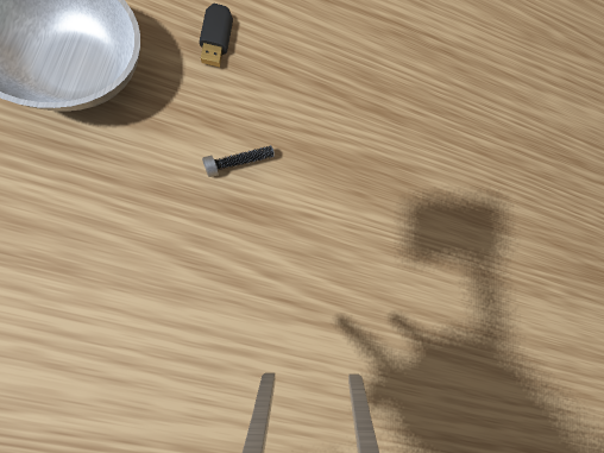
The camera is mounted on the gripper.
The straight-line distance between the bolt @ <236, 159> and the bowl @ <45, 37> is 5.3 inches.
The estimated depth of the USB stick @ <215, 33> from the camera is 7.9 inches.
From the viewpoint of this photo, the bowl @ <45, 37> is 7.3 inches away.
